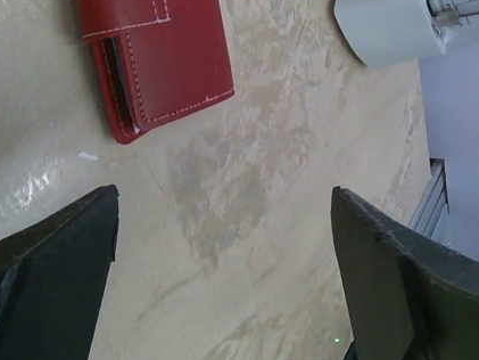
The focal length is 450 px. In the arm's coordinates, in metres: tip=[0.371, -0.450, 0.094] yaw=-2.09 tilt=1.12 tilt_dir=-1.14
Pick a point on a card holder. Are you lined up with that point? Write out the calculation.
Card holder: at (153, 10)
Spot straight below the gripper: (96, 174)
Offset right in the picture ~ 0.009 m
Offset up in the picture ~ 0.069 m
Picture right, in the arm's axes = (cos(yaw), sin(yaw)) = (cos(-2.09), sin(-2.09)) = (-0.496, -0.868)
Picture up, in the arm's axes = (-sin(yaw), cos(yaw)) = (0.868, -0.496)
Move = offset right * picture right + offset up * picture up = 0.009 * (-0.496, -0.868) + 0.069 * (0.868, -0.496) = (0.055, -0.042) m
Target = tip + move = (0.371, -0.450) + (0.055, -0.042) = (0.426, -0.492) m
Distance to move = sqrt(0.055**2 + (-0.042)**2) = 0.069 m
Lined up (within 0.02 m)? 0.069 >= 0.02, so no
